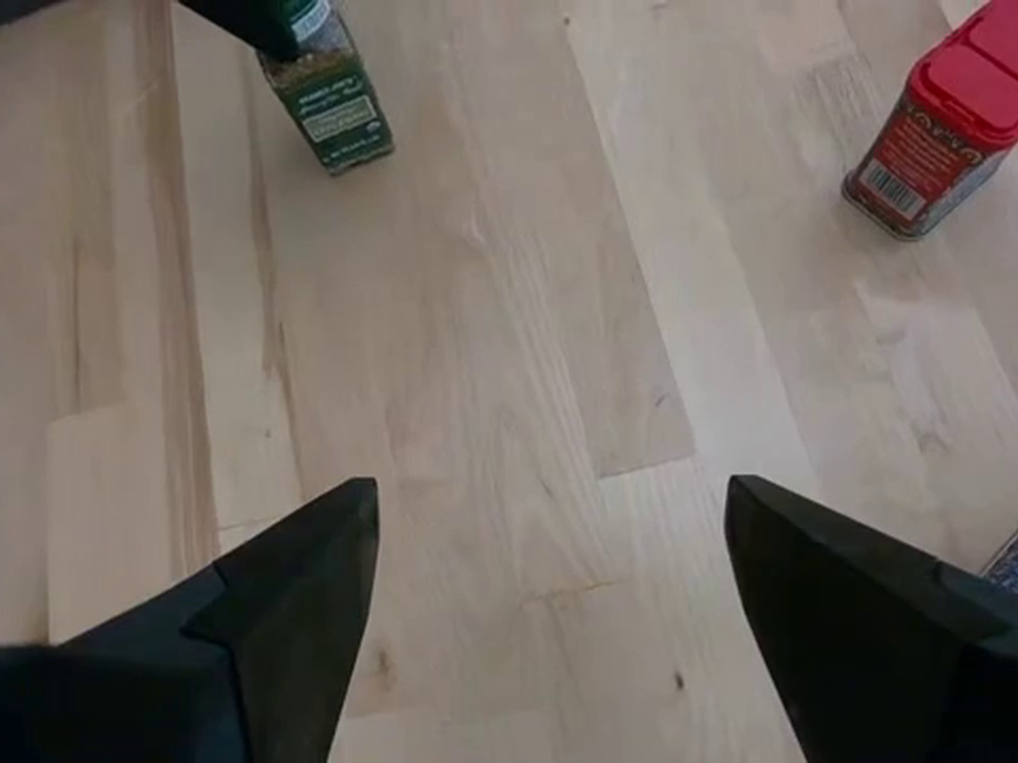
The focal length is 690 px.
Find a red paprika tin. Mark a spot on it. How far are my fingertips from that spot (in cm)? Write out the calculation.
Where the fingertips would meet: pixel (549, 499), depth ≈ 10.9 cm
Red paprika tin: pixel (1014, 62), depth ≈ 25.5 cm
Ahead = object depth - fingertip depth = 25.5 - 10.9 = 14.6 cm
Right of the fingertips ≈ 19.0 cm
Down from the fingertips ≈ -13.9 cm
Distance = √(ahead² + right² + down²) = √(14.6² + 19.0² + (-13.9)²) = 27.7 cm
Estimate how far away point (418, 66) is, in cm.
39.4
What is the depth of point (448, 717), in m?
0.30
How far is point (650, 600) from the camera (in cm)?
30.0
